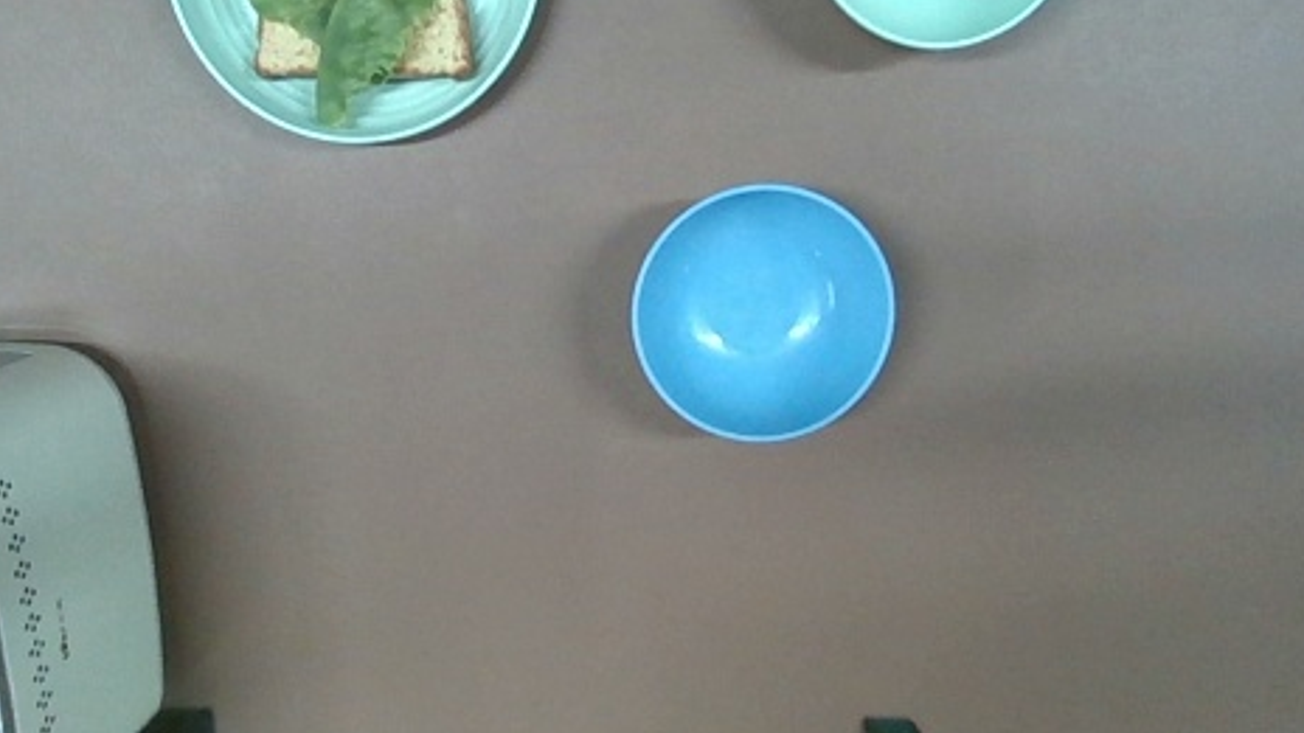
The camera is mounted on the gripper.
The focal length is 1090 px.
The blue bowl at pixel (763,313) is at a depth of 603mm.
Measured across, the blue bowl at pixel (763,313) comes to 136mm.
